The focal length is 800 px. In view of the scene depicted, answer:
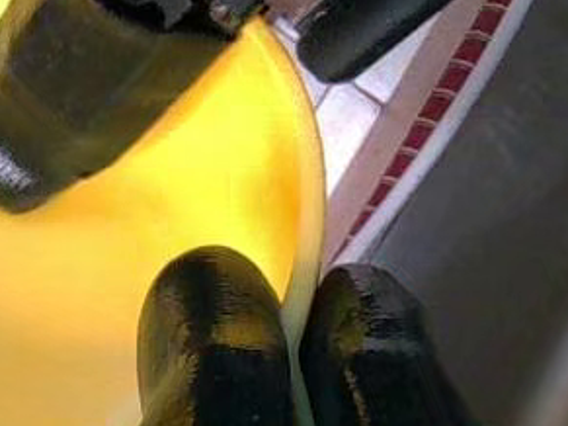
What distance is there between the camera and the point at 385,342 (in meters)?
0.076

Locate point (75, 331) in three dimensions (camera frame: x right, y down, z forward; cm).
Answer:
(-4.1, 2.3, 15.3)

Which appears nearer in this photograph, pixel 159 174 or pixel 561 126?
pixel 159 174

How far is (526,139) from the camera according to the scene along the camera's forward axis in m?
0.448

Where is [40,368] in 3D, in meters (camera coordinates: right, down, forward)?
(-0.047, 0.030, 0.150)

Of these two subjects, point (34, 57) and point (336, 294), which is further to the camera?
point (34, 57)

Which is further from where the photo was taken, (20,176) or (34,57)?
(20,176)

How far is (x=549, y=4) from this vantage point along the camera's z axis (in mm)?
447

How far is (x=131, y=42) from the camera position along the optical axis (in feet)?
0.367

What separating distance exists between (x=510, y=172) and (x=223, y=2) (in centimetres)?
36.5

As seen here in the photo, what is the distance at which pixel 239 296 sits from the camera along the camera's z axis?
0.084 meters

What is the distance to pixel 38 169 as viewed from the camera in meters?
0.143

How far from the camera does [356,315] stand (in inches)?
3.25

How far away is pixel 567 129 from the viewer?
0.456m

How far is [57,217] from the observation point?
0.160 metres

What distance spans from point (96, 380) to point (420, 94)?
1.206ft

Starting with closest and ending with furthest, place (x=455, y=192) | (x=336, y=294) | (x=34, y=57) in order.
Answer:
(x=336, y=294)
(x=34, y=57)
(x=455, y=192)

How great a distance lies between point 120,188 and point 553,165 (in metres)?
0.347

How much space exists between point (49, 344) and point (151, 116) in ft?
0.171

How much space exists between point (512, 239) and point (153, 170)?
32.9 cm

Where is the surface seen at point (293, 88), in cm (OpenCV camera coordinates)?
(0.1, -1.7, 11.3)

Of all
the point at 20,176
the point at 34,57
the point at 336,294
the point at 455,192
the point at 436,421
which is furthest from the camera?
the point at 455,192

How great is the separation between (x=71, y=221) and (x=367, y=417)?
10.7 cm
